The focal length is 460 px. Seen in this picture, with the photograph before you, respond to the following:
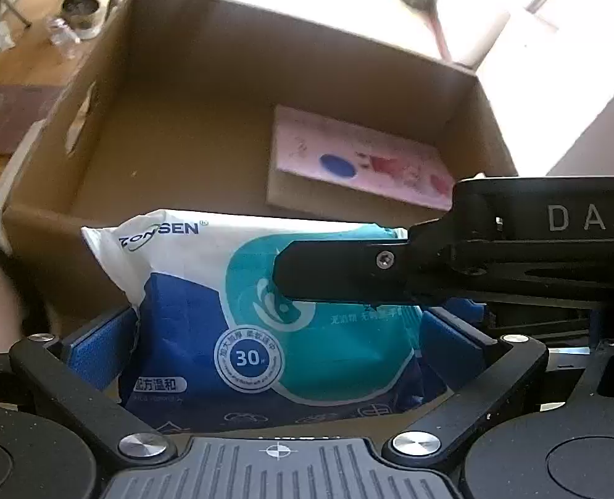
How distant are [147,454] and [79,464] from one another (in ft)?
0.036

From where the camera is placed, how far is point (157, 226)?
0.141 meters

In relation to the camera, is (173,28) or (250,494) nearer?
(250,494)

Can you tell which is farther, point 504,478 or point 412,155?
point 412,155

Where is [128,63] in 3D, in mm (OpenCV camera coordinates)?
(-167, -174, 389)

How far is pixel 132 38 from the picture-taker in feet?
1.205

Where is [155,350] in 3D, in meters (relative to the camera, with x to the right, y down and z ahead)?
(-0.045, 0.031, 0.131)

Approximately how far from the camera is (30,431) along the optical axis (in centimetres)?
6.1

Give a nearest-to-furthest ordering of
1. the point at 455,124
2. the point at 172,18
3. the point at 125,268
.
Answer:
the point at 125,268
the point at 172,18
the point at 455,124

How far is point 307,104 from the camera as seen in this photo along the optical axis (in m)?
0.456

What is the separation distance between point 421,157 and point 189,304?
0.387 m

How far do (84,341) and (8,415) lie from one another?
0.040 m

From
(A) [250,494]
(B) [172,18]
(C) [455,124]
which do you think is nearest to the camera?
(A) [250,494]

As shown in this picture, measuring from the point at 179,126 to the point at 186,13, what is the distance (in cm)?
10.8

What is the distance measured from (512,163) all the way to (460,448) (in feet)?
1.191

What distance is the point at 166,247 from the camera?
14.1 cm

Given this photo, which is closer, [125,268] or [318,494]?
[318,494]

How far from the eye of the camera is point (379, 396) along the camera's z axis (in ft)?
0.477

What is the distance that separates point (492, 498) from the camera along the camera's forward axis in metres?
0.054

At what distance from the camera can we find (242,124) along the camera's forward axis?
0.443 metres

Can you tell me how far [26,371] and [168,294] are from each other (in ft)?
0.197

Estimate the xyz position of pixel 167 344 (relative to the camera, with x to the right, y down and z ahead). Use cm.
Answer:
(-4.1, 2.9, 13.3)

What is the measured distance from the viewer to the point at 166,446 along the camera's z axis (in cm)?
6.6
